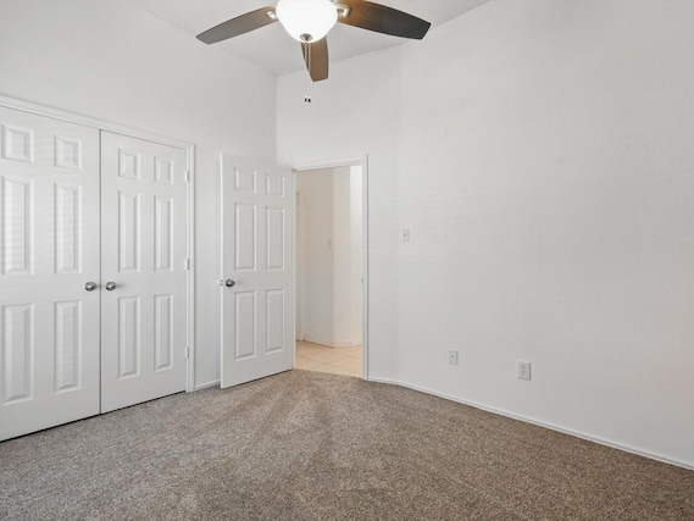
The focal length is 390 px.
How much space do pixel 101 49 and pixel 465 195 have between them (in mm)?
2786

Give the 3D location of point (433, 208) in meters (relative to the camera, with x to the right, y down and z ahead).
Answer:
(0.69, -0.42, 3.18)

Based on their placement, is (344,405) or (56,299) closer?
(56,299)

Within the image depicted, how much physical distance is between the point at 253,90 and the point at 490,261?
265 cm

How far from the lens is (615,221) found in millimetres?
2339

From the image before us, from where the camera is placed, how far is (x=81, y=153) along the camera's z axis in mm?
2519

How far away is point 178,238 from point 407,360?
7.10 ft

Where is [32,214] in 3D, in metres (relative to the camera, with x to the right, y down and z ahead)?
(-1.93, -0.28, 2.31)

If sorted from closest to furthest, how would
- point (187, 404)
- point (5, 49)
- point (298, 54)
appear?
point (5, 49), point (187, 404), point (298, 54)

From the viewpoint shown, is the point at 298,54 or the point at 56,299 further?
the point at 298,54

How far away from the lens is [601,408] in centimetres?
240

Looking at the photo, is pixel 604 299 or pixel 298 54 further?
pixel 298 54

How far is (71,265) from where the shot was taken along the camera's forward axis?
2.49 metres

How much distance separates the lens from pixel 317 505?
1.72 metres

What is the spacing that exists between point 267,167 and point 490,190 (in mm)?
1949

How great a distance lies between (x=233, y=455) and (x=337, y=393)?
1.18 m

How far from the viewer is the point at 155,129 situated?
295 centimetres

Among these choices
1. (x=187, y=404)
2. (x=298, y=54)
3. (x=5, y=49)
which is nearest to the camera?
(x=5, y=49)

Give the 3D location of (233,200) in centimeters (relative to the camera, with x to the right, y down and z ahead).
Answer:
(-98, -51, 331)

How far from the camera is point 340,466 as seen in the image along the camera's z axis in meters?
2.04

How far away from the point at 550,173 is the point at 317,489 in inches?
91.5

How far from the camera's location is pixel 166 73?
9.83 feet

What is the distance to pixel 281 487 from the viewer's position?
1846 mm
